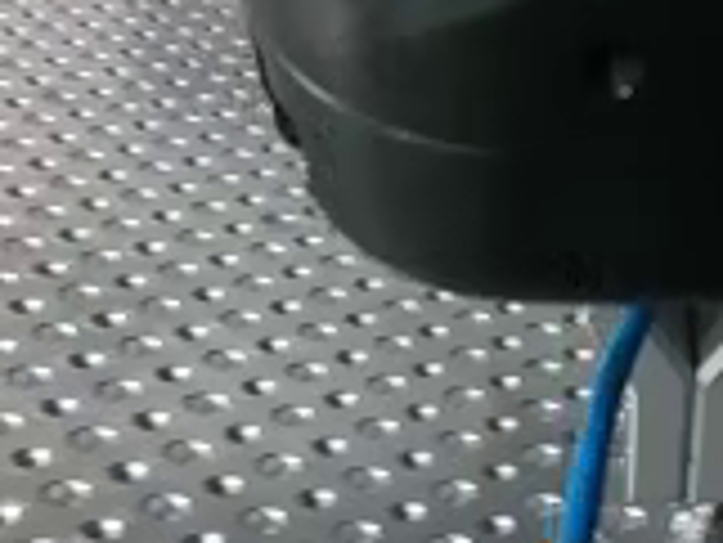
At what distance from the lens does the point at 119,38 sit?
1.741 ft

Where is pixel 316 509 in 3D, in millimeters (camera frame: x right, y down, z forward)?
(-10, 51, 297)

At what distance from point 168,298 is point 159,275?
1.2 centimetres

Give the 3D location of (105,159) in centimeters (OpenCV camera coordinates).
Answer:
(-7.6, -3.3, 43.8)

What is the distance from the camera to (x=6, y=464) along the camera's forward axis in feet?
0.986

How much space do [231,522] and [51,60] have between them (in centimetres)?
25.8

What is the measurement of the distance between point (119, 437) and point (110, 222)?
0.345 feet

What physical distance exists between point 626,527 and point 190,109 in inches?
9.40

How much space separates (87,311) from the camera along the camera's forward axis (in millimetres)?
358

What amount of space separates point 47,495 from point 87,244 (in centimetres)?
10.8

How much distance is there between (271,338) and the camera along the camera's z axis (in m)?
0.357

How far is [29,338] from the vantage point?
0.345 metres

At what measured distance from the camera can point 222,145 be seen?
459 millimetres

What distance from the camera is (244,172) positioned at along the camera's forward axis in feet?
1.454

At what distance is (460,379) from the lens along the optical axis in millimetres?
350

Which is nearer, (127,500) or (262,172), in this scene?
(127,500)

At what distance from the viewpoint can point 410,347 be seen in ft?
1.185

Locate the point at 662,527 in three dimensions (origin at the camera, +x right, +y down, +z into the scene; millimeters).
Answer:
(68, 59, 304)

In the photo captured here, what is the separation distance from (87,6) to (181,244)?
0.627 feet
